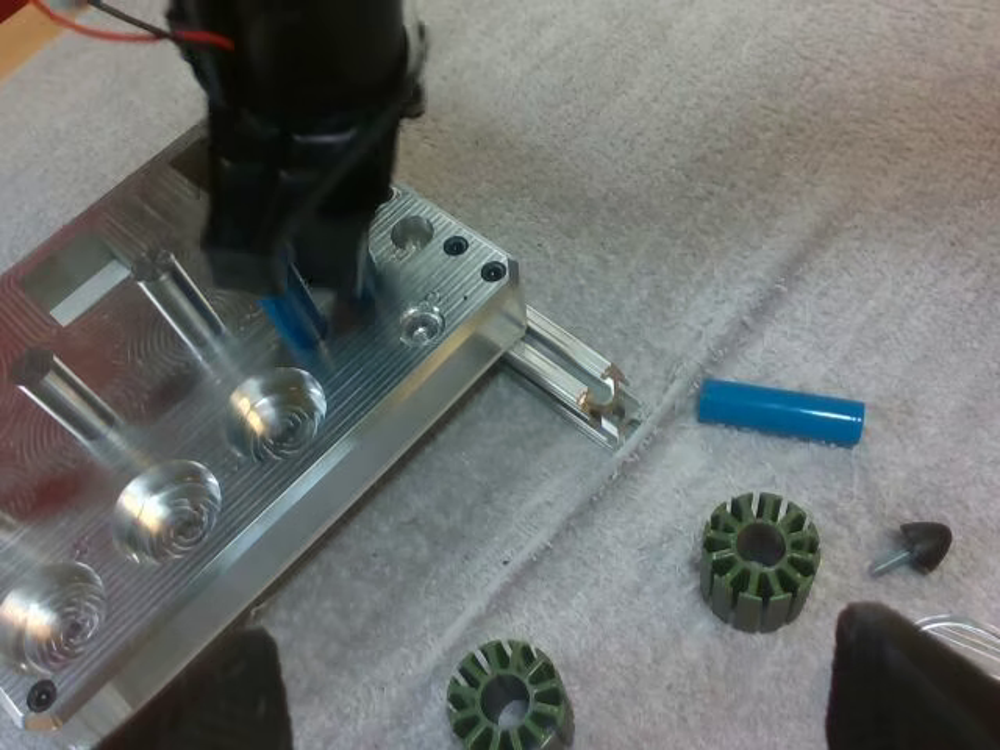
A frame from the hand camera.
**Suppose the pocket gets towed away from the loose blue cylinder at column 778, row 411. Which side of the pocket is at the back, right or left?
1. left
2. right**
2.

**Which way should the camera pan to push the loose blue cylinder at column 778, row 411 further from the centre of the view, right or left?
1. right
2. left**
2.

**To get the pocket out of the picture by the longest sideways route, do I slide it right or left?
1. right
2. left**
1.

